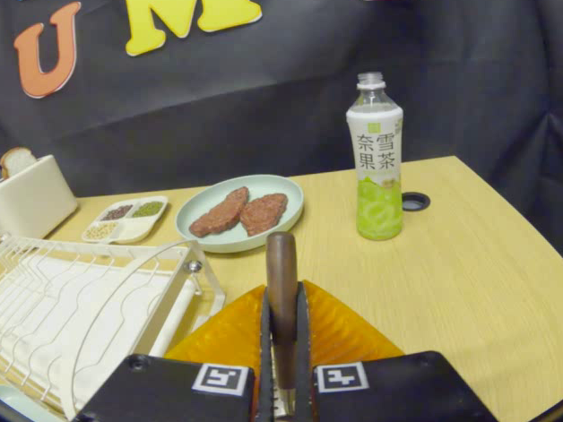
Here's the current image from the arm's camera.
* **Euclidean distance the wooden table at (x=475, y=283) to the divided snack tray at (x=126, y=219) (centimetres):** 54.0
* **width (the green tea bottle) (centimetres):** 5.2
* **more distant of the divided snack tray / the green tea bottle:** divided snack tray
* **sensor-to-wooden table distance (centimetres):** 23.0
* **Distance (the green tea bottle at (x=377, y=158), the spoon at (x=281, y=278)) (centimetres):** 21.1
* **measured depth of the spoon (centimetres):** 12.4
